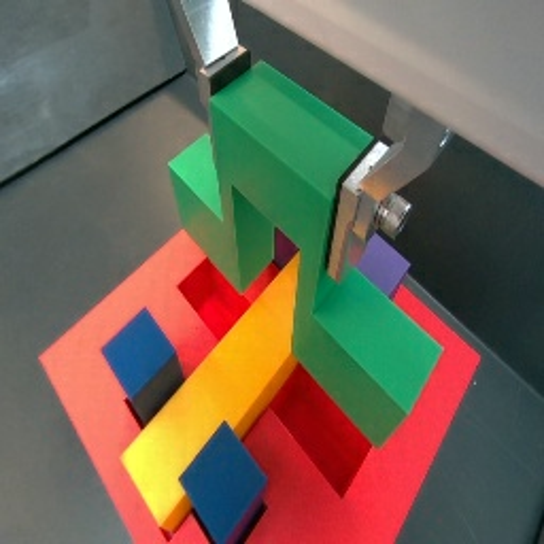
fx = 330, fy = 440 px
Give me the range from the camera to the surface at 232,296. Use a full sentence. The camera is separated from the surface at 232,296 by 29.3 centimetres.
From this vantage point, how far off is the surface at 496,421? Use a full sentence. Relative to the camera, the surface at 496,421 sits at a depth of 28.0 centimetres.
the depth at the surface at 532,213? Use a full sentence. The distance from the camera to the surface at 532,213 comes out to 24.5 centimetres.
